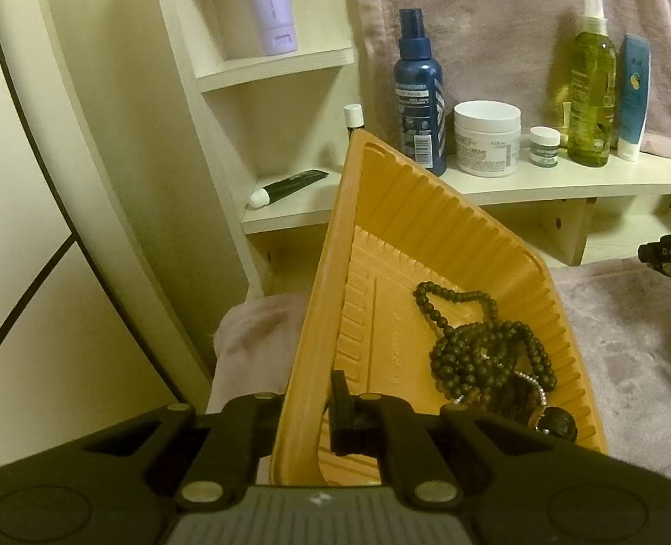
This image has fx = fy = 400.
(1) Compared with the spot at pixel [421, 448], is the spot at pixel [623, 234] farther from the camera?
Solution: Yes
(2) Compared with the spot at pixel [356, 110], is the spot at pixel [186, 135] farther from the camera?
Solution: Yes
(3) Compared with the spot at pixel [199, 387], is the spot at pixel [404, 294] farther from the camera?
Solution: No
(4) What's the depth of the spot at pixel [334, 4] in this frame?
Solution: 30.6 cm
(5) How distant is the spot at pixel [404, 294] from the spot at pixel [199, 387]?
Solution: 43.7 cm
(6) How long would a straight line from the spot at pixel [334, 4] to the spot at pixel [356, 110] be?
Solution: 10.9 cm
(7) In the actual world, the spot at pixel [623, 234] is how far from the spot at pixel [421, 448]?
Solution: 48.8 cm
